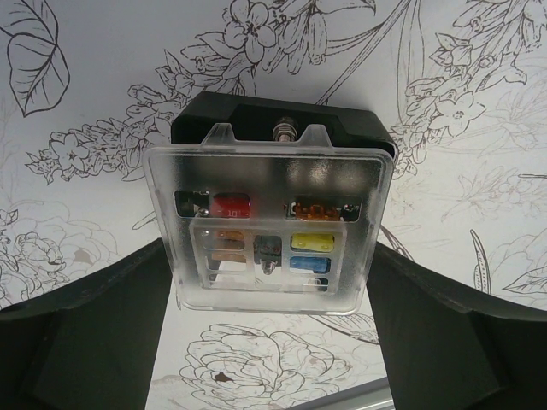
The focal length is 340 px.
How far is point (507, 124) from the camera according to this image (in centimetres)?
14.9

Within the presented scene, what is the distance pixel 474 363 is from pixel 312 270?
0.074 metres

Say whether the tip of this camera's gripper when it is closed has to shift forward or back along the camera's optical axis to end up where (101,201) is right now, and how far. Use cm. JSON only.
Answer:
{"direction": "forward", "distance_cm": 3.4}

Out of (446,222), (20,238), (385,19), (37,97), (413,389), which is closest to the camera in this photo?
(413,389)

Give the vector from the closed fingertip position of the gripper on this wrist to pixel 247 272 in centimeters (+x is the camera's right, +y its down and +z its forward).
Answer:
(-0.5, 0.9, -1.1)

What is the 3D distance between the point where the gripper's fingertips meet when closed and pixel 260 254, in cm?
1.7

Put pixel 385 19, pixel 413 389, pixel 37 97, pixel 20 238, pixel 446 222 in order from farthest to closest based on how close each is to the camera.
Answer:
1. pixel 20 238
2. pixel 446 222
3. pixel 37 97
4. pixel 385 19
5. pixel 413 389

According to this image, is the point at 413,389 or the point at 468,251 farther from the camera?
the point at 468,251

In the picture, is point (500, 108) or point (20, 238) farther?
point (20, 238)

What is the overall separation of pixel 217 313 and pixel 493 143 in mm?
193

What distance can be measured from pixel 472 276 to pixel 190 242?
0.565 ft

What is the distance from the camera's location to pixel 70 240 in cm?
20.1

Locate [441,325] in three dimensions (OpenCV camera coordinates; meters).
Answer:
(0.040, 0.029, 0.080)

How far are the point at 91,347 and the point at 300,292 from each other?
0.085m

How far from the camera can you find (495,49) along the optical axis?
0.133 meters

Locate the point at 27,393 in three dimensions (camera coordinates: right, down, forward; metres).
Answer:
(-0.047, 0.036, 0.063)

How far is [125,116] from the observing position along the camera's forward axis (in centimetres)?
15.5

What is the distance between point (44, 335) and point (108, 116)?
0.119 meters

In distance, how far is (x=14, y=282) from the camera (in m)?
0.225

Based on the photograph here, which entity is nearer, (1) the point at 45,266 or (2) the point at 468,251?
(2) the point at 468,251

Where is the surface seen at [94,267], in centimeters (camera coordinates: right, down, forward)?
(-11.5, 3.9, 21.3)

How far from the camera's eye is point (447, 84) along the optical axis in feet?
0.463

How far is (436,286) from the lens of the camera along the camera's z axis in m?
0.090

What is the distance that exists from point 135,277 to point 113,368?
2.6 cm

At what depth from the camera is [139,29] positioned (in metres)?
0.134

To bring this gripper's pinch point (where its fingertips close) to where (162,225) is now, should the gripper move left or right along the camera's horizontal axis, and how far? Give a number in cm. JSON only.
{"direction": "left", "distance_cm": 3.6}

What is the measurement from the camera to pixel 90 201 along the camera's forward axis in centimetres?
18.4
